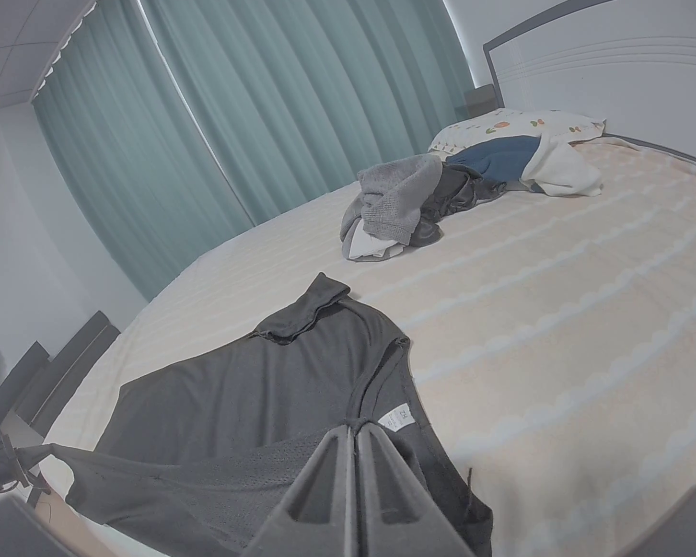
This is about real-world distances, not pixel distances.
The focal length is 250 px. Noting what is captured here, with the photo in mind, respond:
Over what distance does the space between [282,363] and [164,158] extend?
199.3 centimetres

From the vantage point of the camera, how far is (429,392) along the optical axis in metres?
0.195

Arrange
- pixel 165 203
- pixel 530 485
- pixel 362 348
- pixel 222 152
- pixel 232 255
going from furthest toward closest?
pixel 165 203, pixel 222 152, pixel 232 255, pixel 362 348, pixel 530 485

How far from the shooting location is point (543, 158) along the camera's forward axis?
1.135ft

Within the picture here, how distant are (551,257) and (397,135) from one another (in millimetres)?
1449

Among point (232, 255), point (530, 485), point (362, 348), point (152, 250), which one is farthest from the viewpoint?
point (152, 250)

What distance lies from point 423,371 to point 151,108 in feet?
7.259

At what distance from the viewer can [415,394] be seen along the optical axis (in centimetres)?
19.6

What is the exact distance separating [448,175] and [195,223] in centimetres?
191.3

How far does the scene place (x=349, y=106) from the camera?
1342mm

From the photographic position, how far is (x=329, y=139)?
144.7 centimetres

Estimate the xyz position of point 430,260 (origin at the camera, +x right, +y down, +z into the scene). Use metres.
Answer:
(0.124, -0.028, 0.365)

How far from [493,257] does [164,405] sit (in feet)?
1.791

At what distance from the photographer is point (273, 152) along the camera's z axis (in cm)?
149.0

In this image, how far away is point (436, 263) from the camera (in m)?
0.352

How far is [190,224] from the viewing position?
1.754 m

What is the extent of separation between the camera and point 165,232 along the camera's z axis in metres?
1.796

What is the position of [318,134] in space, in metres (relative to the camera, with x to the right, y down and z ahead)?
(-0.181, -0.893, 1.432)

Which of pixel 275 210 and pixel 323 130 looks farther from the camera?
pixel 275 210

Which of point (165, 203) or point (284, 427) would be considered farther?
point (165, 203)

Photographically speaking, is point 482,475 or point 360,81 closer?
point 482,475

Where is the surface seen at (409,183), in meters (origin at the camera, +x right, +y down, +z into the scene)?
(0.102, -0.160, 0.403)

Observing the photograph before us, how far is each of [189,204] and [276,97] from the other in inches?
39.45
